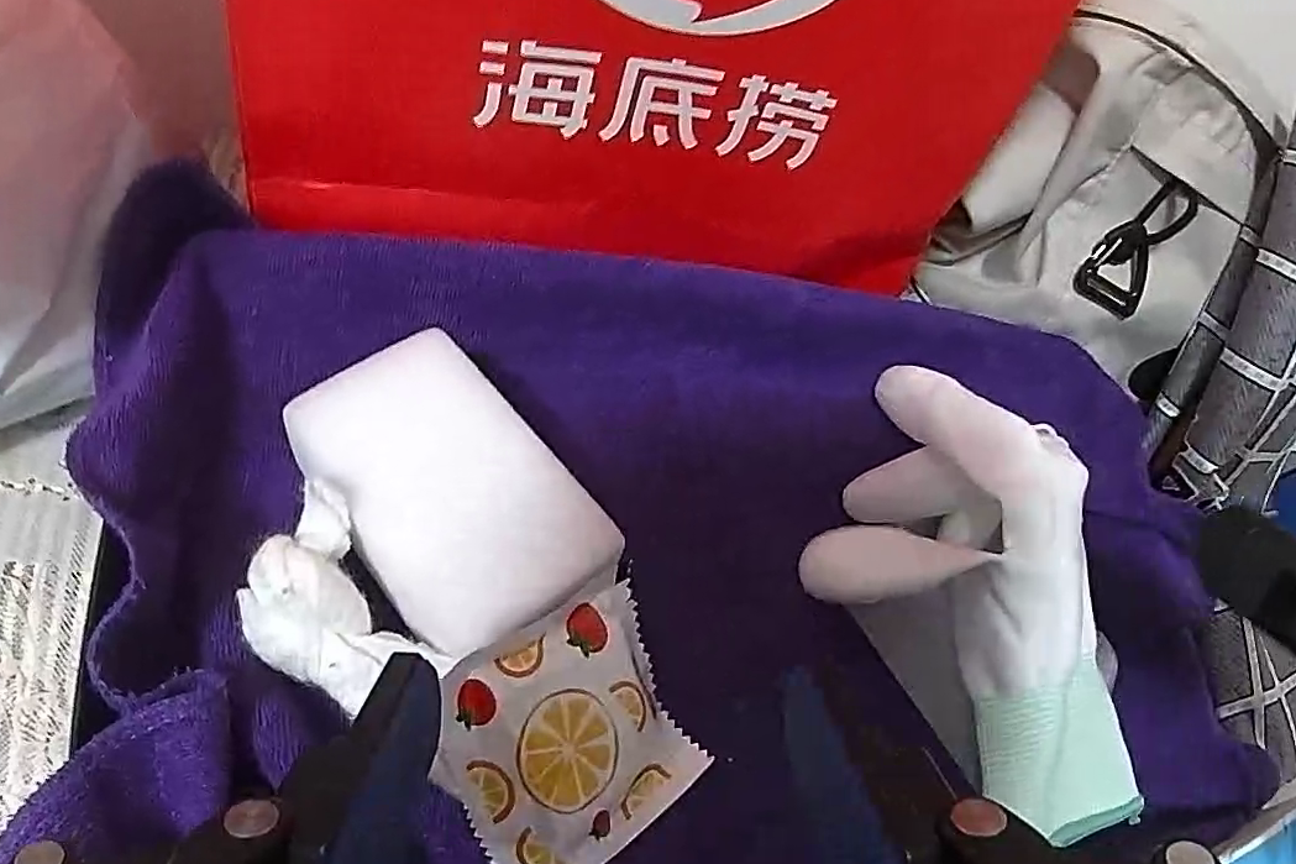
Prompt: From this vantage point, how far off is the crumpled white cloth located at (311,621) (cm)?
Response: It's 15.9 cm away.

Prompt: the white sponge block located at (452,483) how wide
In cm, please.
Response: 5.1 cm or so.

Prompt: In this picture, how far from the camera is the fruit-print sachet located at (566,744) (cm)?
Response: Somewhere near 16.2 cm.

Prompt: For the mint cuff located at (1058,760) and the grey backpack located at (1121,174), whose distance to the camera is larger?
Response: It's the grey backpack.

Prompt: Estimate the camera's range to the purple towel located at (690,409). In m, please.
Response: Estimated at 0.242 m.

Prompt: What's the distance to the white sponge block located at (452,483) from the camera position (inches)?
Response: Somewhere near 6.9 in.

